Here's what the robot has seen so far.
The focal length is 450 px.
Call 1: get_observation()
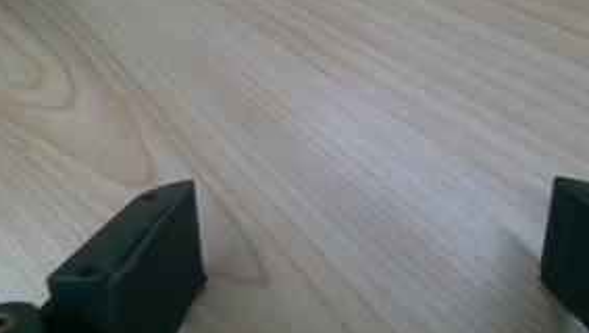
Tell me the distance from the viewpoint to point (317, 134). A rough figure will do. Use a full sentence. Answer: From the viewpoint of this photo, point (317, 134) is 5 inches away.
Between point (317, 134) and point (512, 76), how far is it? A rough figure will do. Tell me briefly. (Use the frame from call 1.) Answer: Point (512, 76) and point (317, 134) sit about 2 inches from each other.
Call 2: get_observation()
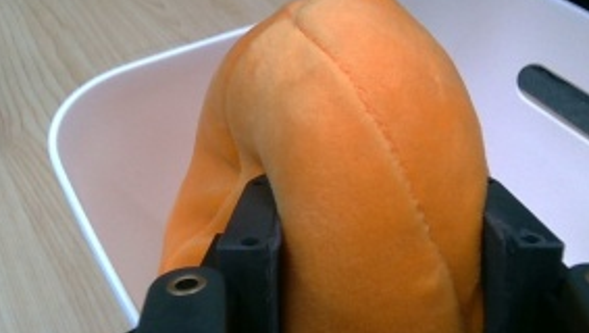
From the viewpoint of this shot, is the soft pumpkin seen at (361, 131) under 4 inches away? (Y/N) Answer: Y.
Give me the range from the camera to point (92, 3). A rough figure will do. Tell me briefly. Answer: The range from the camera to point (92, 3) is 18 inches.
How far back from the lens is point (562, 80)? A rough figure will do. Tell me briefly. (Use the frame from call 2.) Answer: Point (562, 80) lies at roughly 10 inches from the camera.
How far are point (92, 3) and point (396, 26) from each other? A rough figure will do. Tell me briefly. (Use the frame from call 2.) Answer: The distance from point (92, 3) to point (396, 26) is 18 inches.
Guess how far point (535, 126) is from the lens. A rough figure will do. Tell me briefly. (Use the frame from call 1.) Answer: The image puts point (535, 126) at a depth of 5 inches.
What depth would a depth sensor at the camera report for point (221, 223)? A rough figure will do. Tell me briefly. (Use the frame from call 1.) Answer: Measured from the camera, point (221, 223) is 4 inches away.
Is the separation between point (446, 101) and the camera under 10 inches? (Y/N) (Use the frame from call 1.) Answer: Y.
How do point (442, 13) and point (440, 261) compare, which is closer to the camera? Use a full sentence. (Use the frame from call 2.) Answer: Comparing point (442, 13) with point (440, 261), the nearer to the camera is point (440, 261).
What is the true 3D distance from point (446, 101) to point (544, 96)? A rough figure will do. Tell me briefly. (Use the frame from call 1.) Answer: Point (446, 101) and point (544, 96) sit about 1 inch from each other.
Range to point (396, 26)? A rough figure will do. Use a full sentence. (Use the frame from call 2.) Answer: Seen from the camera, point (396, 26) lies at a depth of 3 inches.
